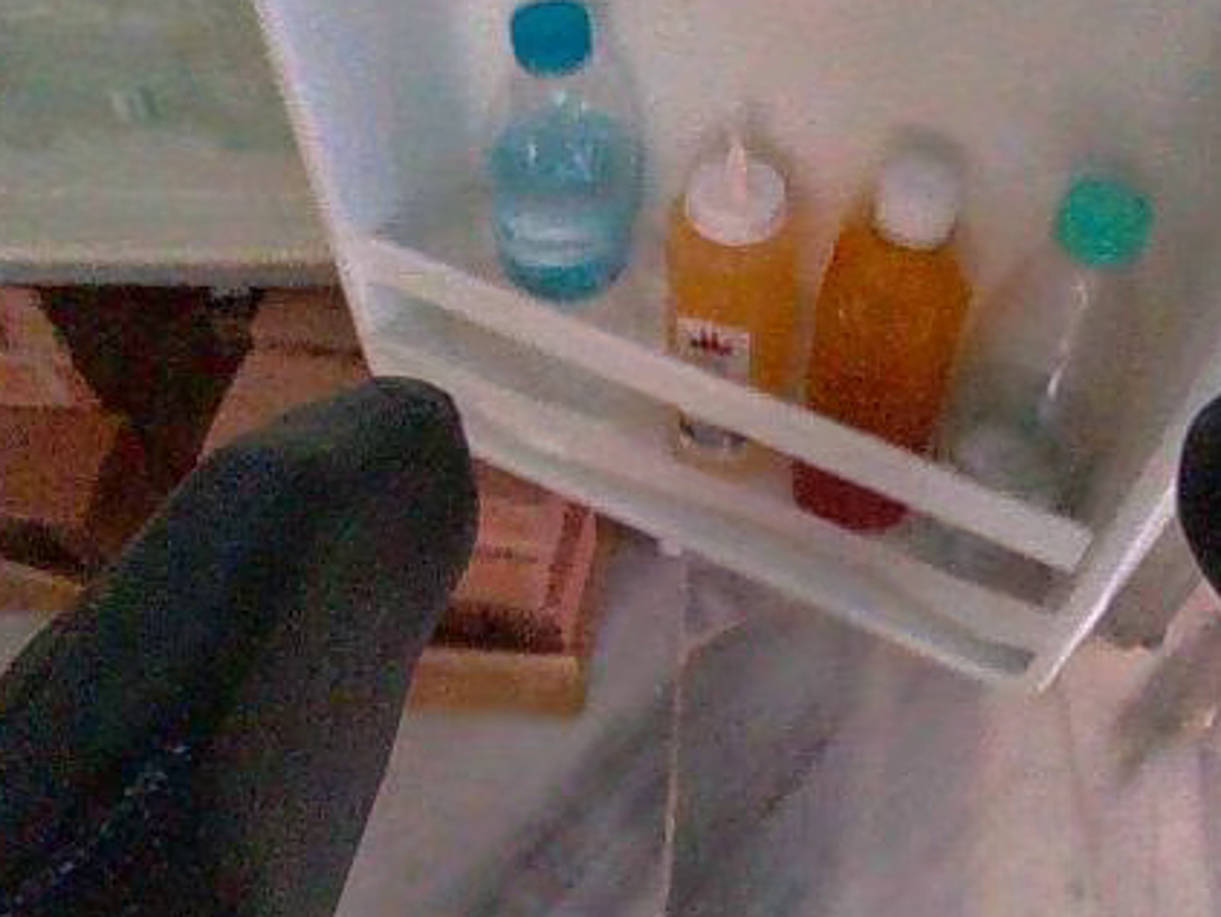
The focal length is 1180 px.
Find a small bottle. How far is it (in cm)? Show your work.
Position in the image: (568, 146)
Edges: (493, 148), (640, 148)
Span in the image = 640 − 493 = 147 px
True span ≈ 5.5 cm
Distance from the camera = focal length × true span / span in the image = 1180 × 5.5 / 147 = 44.1 cm
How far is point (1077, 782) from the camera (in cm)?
77.8
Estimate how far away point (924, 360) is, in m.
0.418
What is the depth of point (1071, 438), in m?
0.431
